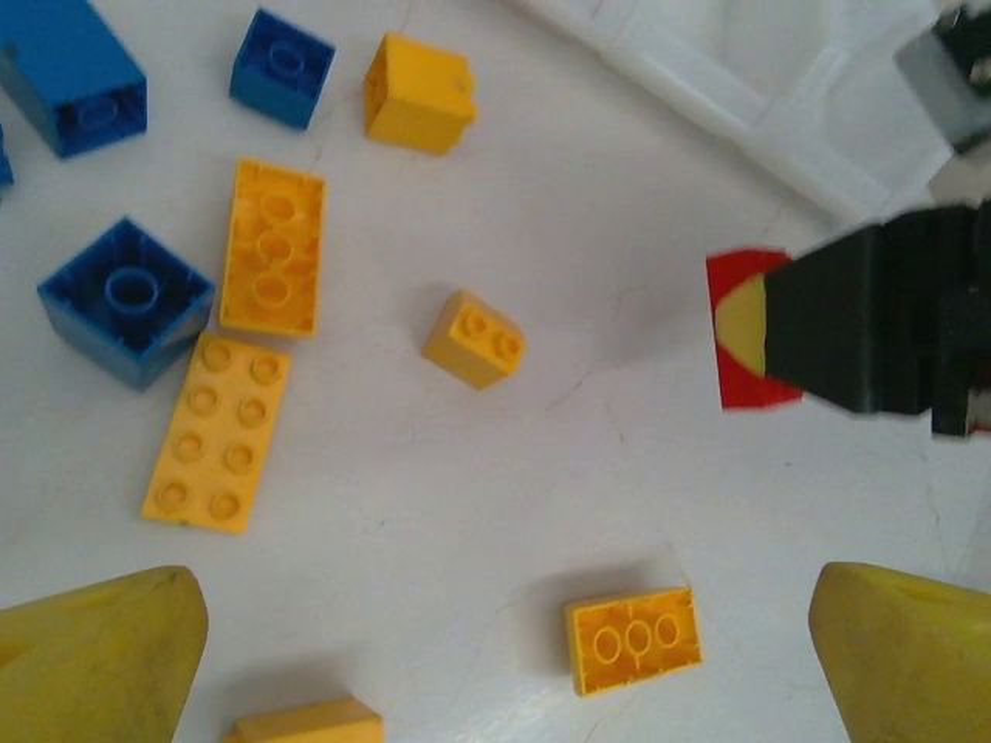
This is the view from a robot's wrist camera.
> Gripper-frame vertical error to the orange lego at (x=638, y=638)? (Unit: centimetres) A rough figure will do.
14 down
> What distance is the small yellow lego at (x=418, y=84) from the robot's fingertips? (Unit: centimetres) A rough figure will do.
22
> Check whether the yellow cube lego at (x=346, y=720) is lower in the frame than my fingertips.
yes
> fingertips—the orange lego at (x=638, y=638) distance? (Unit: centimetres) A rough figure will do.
18
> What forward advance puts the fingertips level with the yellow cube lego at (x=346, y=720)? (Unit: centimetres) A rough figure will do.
5
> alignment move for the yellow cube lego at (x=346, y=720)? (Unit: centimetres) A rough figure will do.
5 left and 10 down
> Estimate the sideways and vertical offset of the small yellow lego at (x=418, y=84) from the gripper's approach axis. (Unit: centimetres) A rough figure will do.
4 left and 7 up
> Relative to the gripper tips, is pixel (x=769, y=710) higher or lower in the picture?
lower
